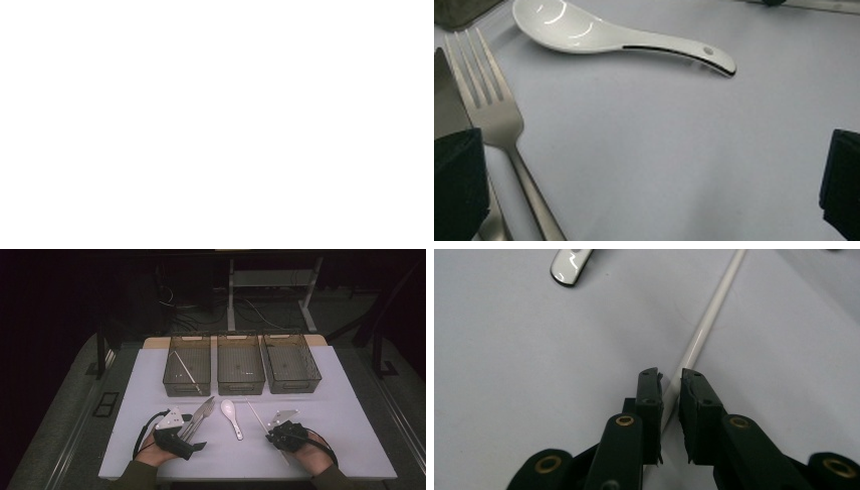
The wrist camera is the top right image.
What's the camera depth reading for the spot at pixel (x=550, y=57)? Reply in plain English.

Roughly 20.2 centimeters from the viewpoint.

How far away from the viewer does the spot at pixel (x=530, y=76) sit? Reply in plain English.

Roughly 19.0 centimeters from the viewpoint.

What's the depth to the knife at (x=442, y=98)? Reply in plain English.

About 16.9 centimeters from the camera.

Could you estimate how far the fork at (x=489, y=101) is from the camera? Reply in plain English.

17.3 centimeters, roughly.

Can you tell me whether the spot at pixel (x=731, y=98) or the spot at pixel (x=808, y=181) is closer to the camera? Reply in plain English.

The spot at pixel (x=808, y=181) sits closer.

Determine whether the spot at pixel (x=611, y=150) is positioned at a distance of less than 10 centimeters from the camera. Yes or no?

No

